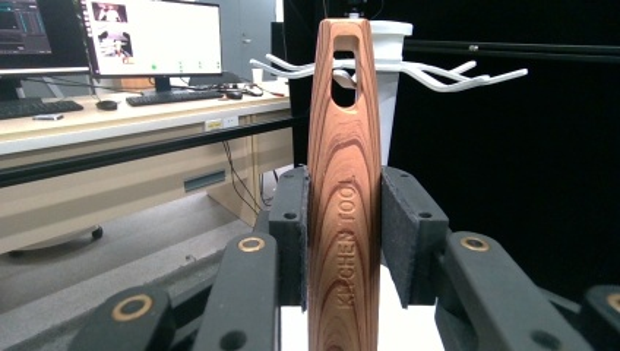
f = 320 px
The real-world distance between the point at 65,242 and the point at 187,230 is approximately 65cm.
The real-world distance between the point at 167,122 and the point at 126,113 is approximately 17cm.
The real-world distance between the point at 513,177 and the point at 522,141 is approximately 13cm.
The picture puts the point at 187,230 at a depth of 190cm.
